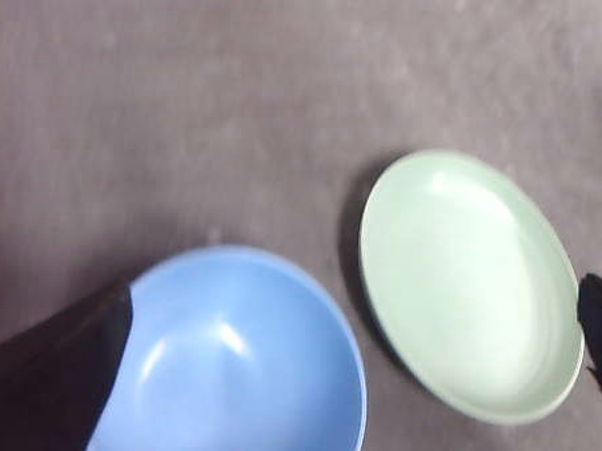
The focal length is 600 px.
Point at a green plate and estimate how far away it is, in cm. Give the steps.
Pixel: (473, 288)
Opposite edges: (399, 159), (545, 415)
Size in the image = √((545 - 399)² + (415 - 159)²) = 295 px
Actual size ≈ 20.2 cm
Distance = focal length × actual size / size in the image = 600 × 20.2 / 295 = 41.1 cm
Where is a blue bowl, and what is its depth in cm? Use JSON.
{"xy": [243, 375], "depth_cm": 33.7}
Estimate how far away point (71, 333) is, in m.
0.100
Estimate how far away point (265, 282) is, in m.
0.339
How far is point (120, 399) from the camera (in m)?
0.295
